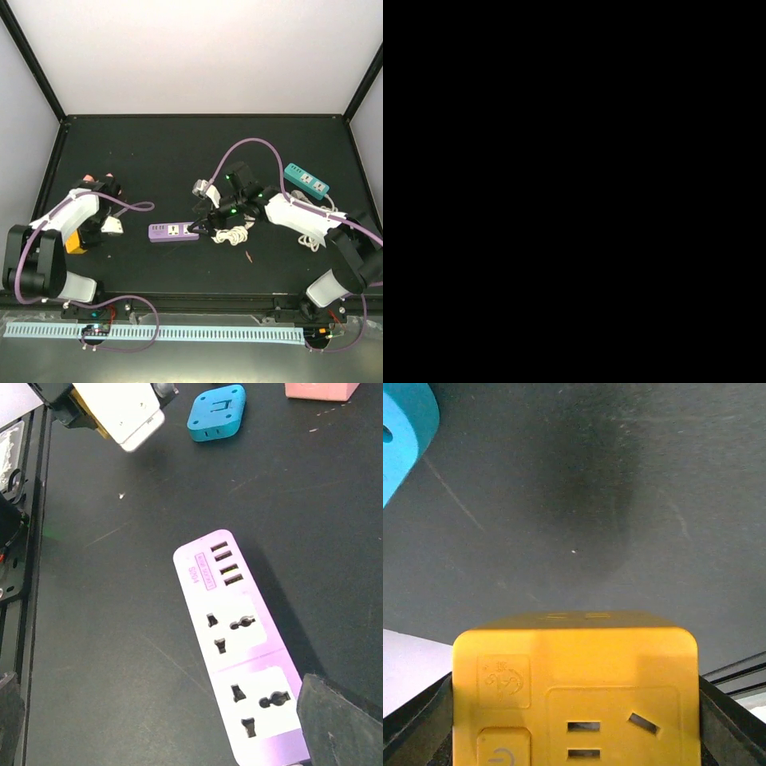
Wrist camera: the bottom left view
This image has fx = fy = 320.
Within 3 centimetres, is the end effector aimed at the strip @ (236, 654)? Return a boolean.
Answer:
false
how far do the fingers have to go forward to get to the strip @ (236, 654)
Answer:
8.7 centimetres
